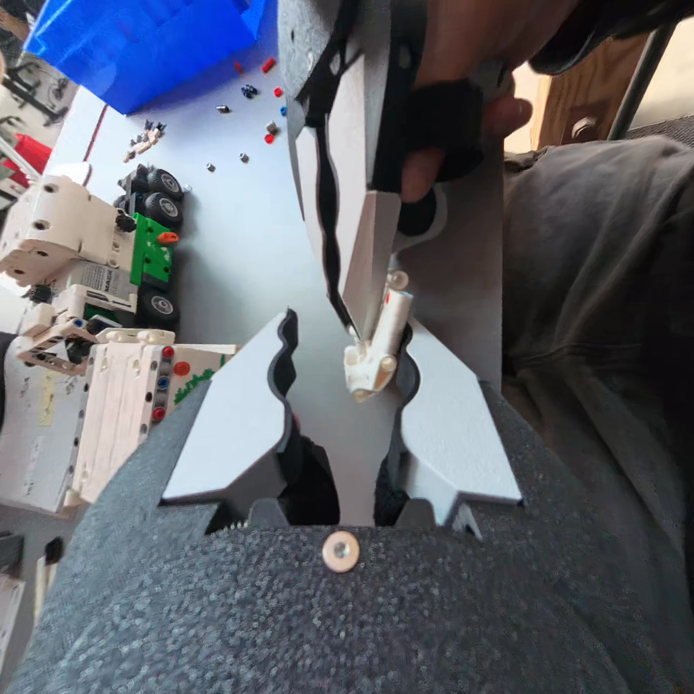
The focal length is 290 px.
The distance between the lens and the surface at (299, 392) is 18.7 centimetres.
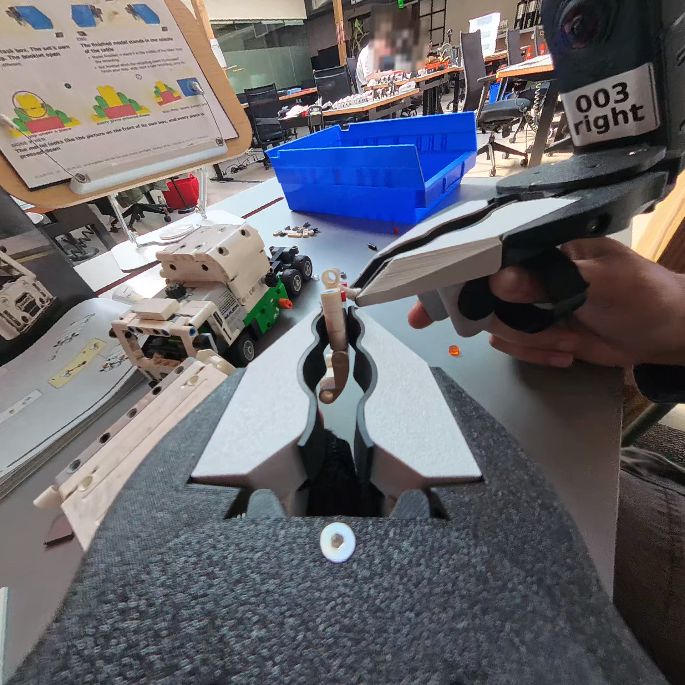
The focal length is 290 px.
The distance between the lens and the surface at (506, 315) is 15.4 centimetres.
